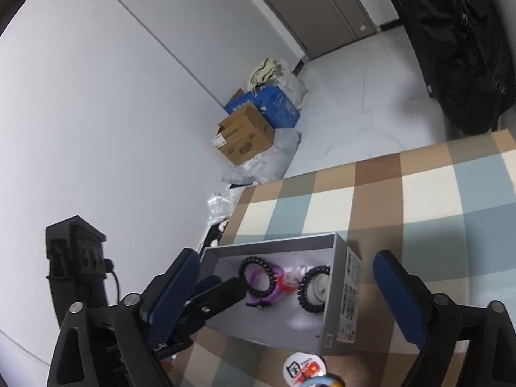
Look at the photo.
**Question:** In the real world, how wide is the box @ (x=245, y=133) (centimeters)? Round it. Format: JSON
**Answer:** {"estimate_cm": 29}

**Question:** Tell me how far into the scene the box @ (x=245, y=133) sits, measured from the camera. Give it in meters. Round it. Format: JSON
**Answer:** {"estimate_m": 1.11}

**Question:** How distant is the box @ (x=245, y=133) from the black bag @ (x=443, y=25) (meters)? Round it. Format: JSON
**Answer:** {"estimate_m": 1.00}

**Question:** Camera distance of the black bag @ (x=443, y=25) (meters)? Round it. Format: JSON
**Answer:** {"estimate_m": 0.21}

